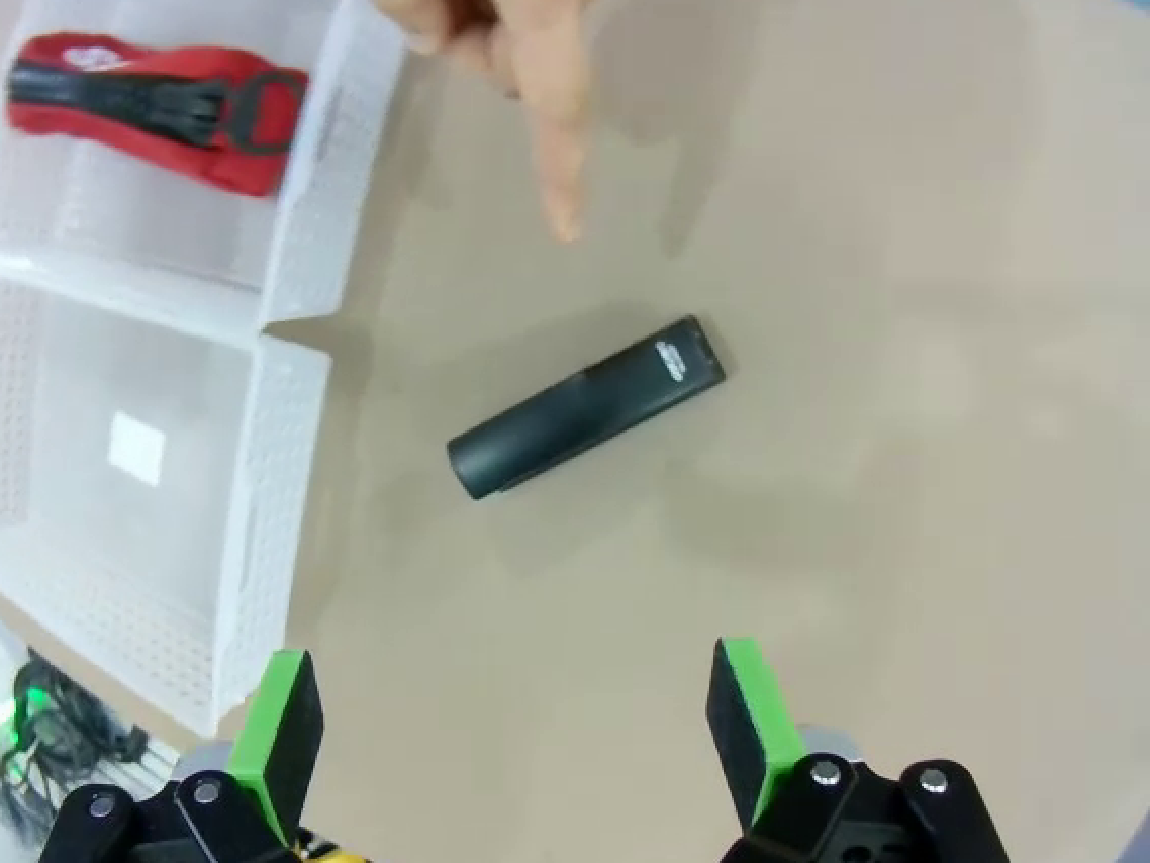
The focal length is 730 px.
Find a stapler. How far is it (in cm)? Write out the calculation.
Position in the image: (585, 409)
Endpoints: (455, 475), (711, 345)
Size in pixels = √((711 − 455)² + (475 − 345)²) = 287 px
Physical size ≈ 11.6 cm
Distance from the camera = focal length × physical size ÷ size in pixels = 730 × 11.6 ÷ 287 = 29.5 cm
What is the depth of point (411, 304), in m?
0.358
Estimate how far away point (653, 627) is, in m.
0.337
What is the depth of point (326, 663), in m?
0.408
